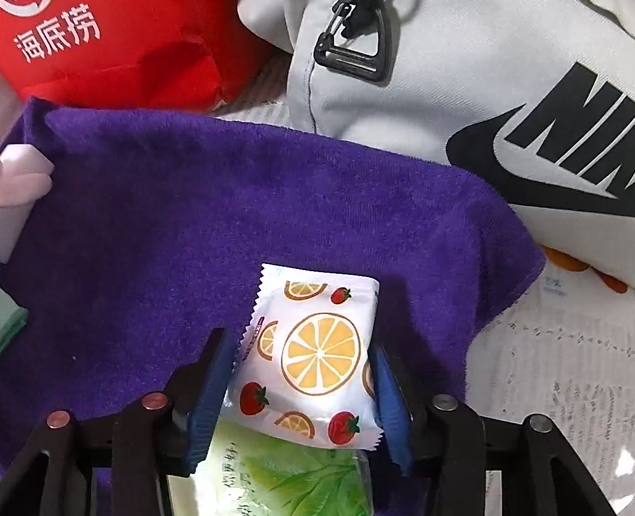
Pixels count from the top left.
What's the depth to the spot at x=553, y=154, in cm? Seen from the camera, the spot at x=553, y=154 lies at a depth of 10.1 cm.
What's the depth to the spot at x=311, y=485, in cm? Seen from the camera, the spot at x=311, y=485 lies at a depth of 8.7 cm.
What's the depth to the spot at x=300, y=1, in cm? Seen from the camera, the spot at x=300, y=1 lies at a depth of 12.0 cm.
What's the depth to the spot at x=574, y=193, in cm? Seen from the camera, the spot at x=574, y=193 lies at a depth of 10.9 cm.
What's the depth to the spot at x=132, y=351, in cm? Seen from the camera, the spot at x=132, y=351 lies at a depth of 13.7 cm.
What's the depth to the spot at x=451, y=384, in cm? Seen from the camera, the spot at x=451, y=384 lies at a depth of 10.1 cm.
